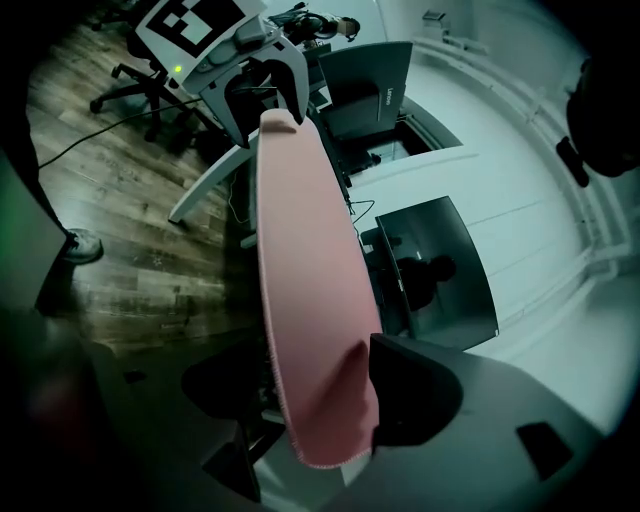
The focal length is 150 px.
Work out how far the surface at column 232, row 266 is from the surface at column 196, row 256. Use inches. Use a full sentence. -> The real-world distance between the surface at column 232, row 266 and the surface at column 196, row 256 is approximately 10.4in.
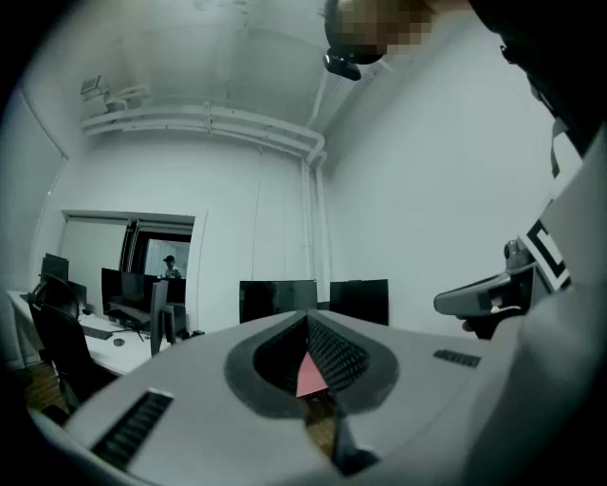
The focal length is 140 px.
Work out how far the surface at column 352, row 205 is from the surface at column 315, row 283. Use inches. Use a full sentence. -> The real-world distance between the surface at column 352, row 205 and the surface at column 315, row 283 is approximately 37.8in.
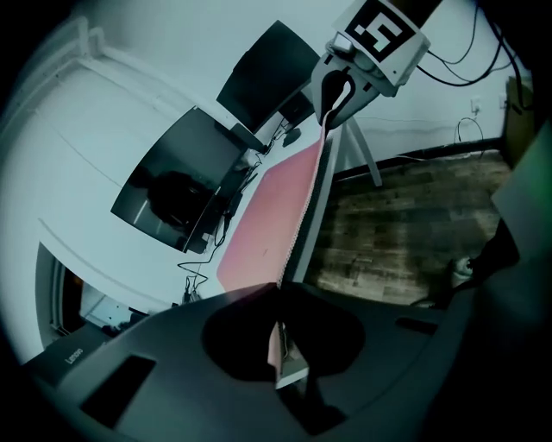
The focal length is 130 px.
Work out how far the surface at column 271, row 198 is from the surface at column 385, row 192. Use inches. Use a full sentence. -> The real-world distance between the surface at column 271, row 198 and the surface at column 385, row 192 is approximately 38.8in.
